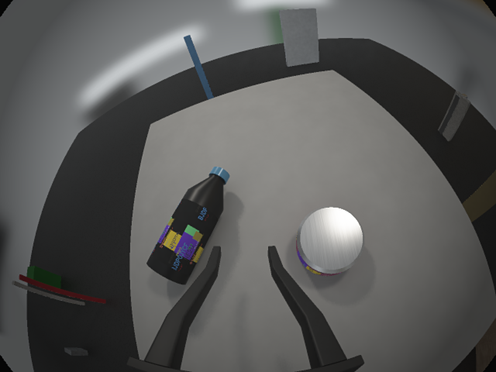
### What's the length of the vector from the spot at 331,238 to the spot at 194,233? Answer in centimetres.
16

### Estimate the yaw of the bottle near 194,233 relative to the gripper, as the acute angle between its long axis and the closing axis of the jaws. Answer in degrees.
66

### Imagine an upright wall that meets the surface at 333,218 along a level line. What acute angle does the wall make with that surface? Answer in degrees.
90

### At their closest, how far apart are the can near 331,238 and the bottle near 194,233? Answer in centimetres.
11

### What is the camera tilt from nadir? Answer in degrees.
35

